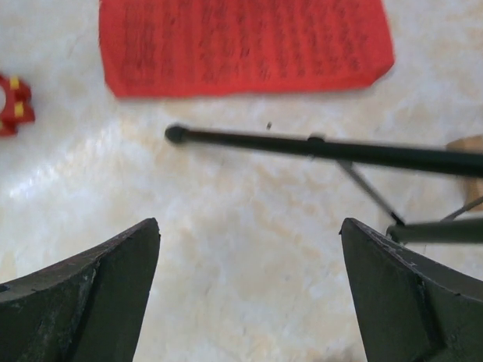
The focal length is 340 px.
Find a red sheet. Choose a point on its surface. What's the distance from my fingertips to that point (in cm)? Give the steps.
Where the fingertips would meet: pixel (250, 225), depth: about 14.9 cm
Red sheet: pixel (196, 41), depth: about 33.5 cm
Ahead = object depth - fingertip depth = 33.5 - 14.9 = 18.6 cm
Right of the fingertips: about -5.9 cm
Down from the fingertips: about -15.7 cm
Straight-line distance = sqrt(ahead^2 + right^2 + down^2) = sqrt(18.6^2 + (-5.9)^2 + (-15.7)^2) = 25.0 cm
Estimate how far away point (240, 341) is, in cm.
29.3
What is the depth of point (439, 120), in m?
0.366
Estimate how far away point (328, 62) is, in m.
0.339
